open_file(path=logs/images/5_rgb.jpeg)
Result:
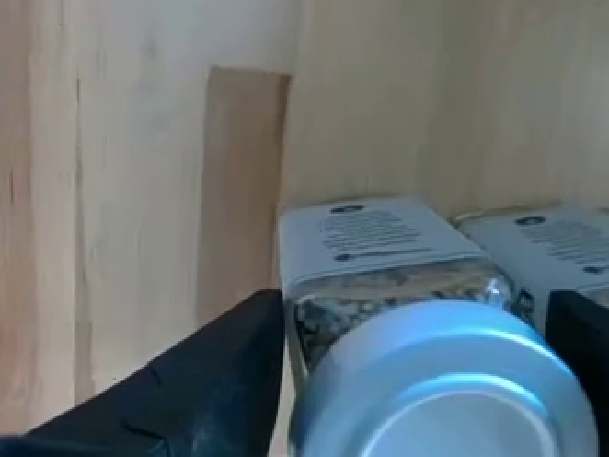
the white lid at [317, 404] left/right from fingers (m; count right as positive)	-0.017
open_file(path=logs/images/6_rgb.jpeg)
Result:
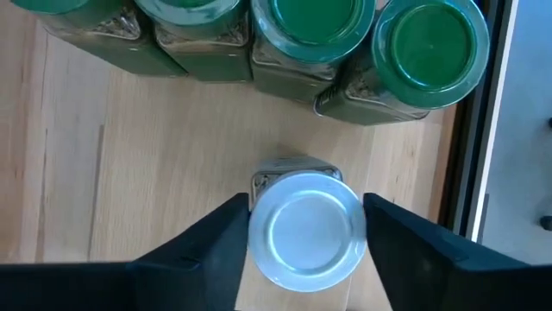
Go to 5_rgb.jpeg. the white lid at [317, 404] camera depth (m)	0.080
